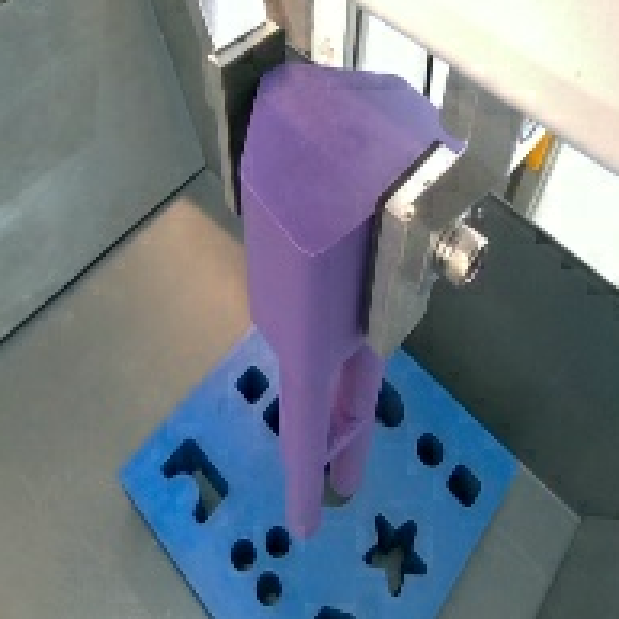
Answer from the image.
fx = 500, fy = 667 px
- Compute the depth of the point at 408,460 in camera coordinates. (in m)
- 0.401 m.
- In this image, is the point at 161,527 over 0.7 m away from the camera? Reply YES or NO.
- NO.
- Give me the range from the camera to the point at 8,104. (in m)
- 0.501 m.
